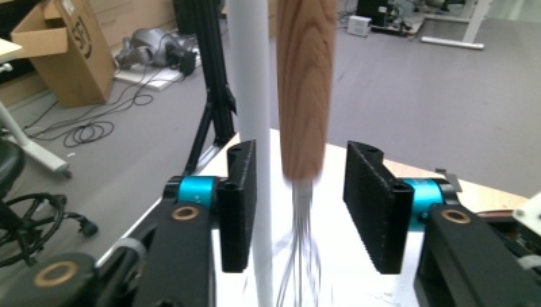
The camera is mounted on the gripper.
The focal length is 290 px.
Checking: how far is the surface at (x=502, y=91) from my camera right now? I'd estimate 78.0in.
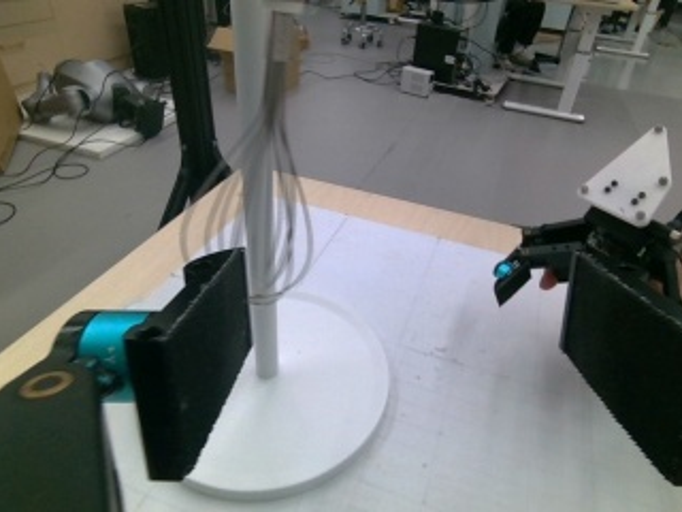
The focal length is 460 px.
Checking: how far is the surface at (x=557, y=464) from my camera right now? I'd estimate 13.7in.
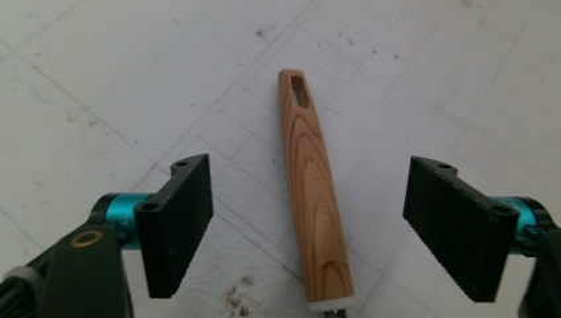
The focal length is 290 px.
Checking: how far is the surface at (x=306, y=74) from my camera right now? I'd estimate 6.9in.
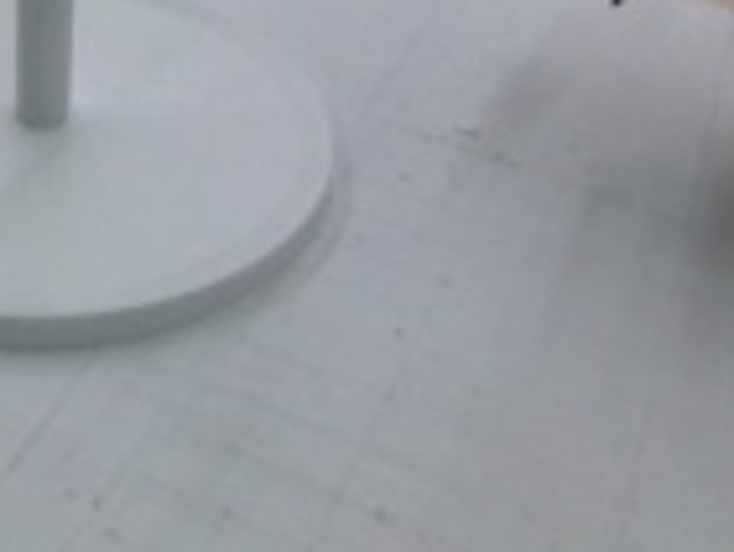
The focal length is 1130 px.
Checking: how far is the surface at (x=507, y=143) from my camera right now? I'd estimate 17.6in.
